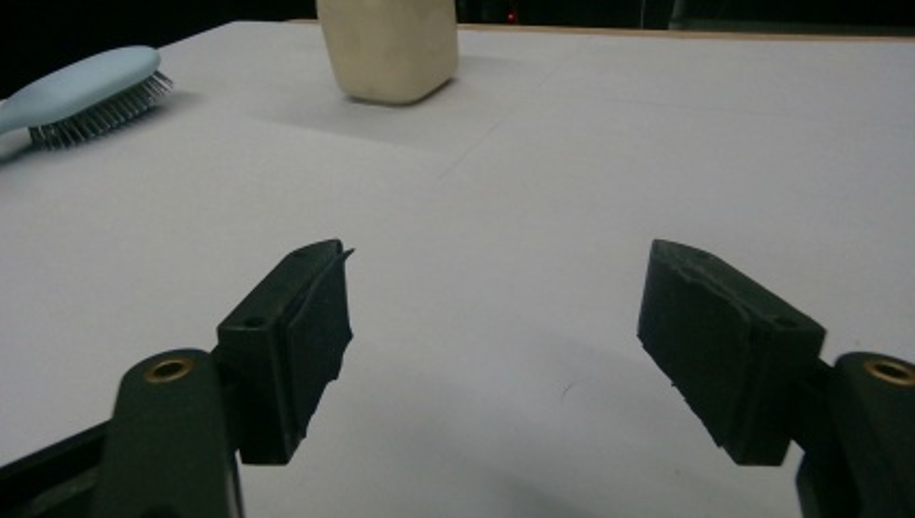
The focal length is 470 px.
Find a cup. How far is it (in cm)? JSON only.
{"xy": [391, 48], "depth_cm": 31.6}
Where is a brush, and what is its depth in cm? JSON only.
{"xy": [87, 91], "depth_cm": 34.5}
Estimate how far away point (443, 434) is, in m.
0.14
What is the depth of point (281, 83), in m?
0.42
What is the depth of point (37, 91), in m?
0.34
